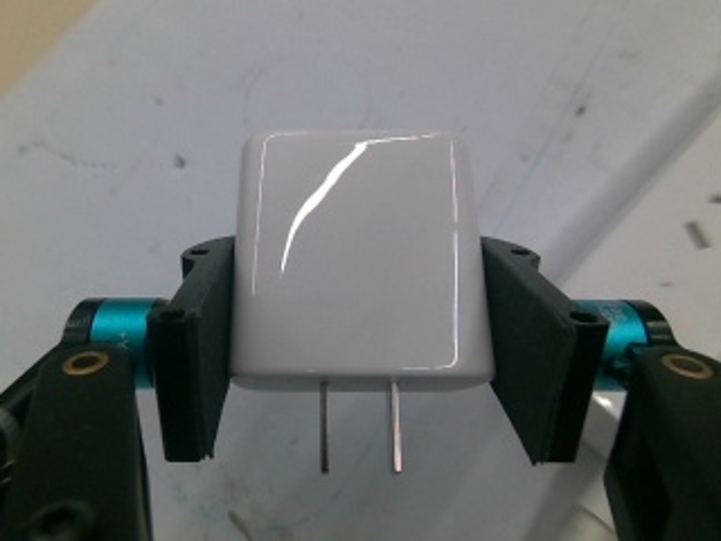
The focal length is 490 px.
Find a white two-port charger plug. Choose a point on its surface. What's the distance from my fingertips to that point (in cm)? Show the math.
Where the fingertips would meet: at (355, 298), depth ≈ 11.2 cm
White two-port charger plug: at (359, 318), depth ≈ 9.0 cm
Ahead = object depth - fingertip depth = 9.0 - 11.2 = -2.2 cm
Right of the fingertips ≈ -0.1 cm
Down from the fingertips ≈ 0.2 cm
Distance = √(ahead² + right² + down²) = √((-2.2)² + (-0.1)² + 0.2²) = 2.2 cm
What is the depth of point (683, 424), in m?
0.059
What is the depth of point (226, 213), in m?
0.174
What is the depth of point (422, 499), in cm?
13.2
